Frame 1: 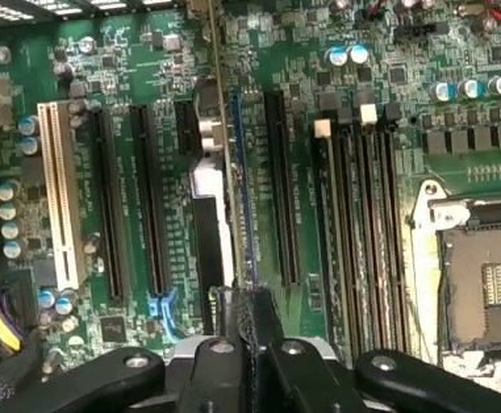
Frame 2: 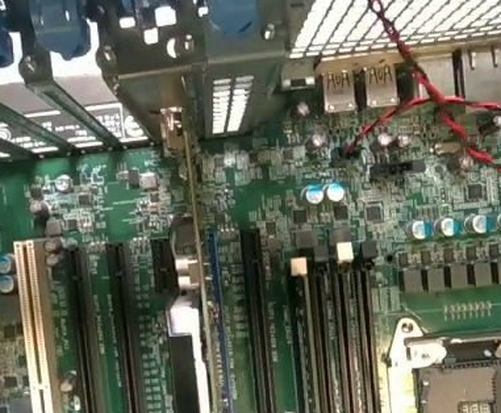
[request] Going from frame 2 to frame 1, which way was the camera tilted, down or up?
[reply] down
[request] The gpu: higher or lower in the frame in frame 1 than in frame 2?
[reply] higher
